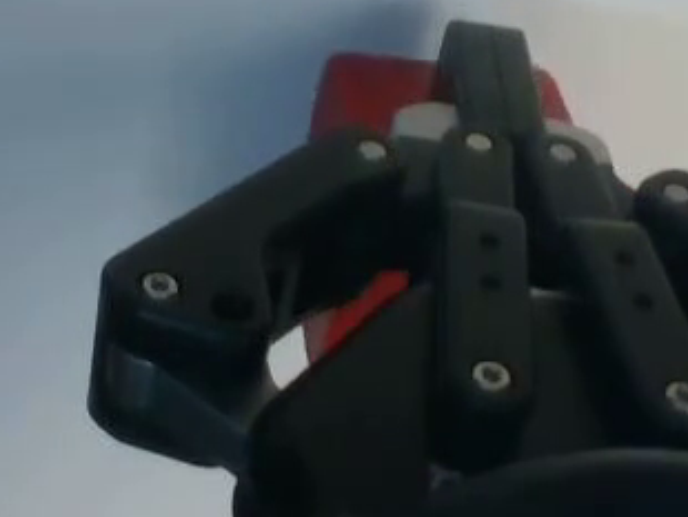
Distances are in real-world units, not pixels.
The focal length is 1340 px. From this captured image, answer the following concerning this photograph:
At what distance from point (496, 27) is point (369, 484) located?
12.4 cm

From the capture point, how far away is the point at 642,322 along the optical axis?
14.7cm

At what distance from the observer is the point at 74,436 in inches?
14.02

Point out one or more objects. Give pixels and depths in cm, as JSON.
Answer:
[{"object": "cube", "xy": [367, 87], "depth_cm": 27.1}]

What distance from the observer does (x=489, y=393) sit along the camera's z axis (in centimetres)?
13.4

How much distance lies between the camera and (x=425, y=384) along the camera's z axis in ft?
0.47

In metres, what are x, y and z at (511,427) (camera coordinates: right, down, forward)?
(0.017, 0.017, 0.134)

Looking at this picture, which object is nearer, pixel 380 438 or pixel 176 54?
pixel 380 438

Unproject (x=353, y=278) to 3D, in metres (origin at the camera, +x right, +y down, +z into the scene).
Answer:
(0.001, 0.003, 0.192)

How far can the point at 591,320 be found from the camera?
0.499 feet

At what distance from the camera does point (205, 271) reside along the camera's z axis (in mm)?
159

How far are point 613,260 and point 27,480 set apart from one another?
246mm

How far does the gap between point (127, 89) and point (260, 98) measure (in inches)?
1.11

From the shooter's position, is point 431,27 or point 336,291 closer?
point 336,291

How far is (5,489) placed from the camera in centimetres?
36.8

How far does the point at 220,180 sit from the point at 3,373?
0.266 ft

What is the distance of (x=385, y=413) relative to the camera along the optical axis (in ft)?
0.46

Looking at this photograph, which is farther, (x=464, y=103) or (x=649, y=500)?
(x=464, y=103)
